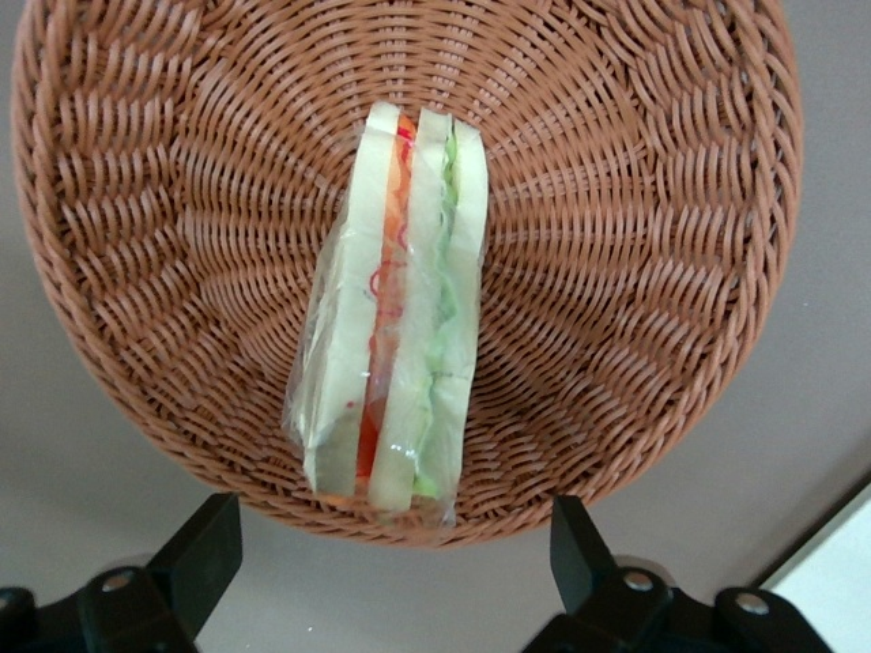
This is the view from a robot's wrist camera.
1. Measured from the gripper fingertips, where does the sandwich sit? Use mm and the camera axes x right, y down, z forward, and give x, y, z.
(-1, -54, 0)
